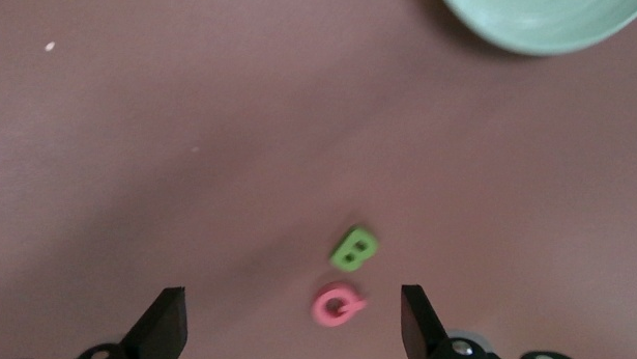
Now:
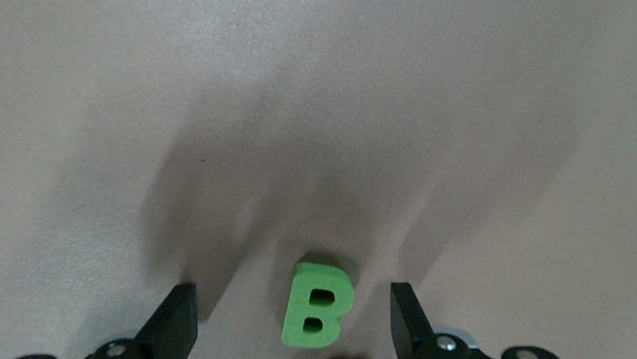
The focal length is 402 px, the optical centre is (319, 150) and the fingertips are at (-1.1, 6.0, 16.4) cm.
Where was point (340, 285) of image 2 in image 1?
[371, 243]
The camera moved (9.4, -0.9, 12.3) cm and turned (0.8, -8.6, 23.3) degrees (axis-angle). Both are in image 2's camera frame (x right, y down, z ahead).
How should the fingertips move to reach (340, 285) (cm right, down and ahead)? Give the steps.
In image 1: (371, 243)
Lens distortion: small
With the camera's turn undone = (371, 243) rotated by (-0.8, 8.6, -23.3) degrees = (468, 211)
Disparity in x = 468 - 340 = 128 px
Pixels from centre = 468 - 319 = 149 px
Depth = (focal length · move right - pixels from centre · move ahead) / disparity = (402 · 9.4 - 149 · 12.3) / 128 = (3778.8 - 1832.7) / 128 = 1946.1 / 128 = 15.2 cm
Right of the camera = (x - centre x) · depth / focal length = (340 - 319) · 15.2 / 402 = 0.8 cm
Down from the camera = (y - centre y) · depth / focal length = (285 - 150) · 15.2 / 402 = 5.1 cm
Offset = (right, down, depth) - fingertips = (0.8, 5.1, 15.2) - (-1.1, 6.0, 16.4) = (1.9, -0.9, -1.2) cm
Is that point where the fingertips would close? yes
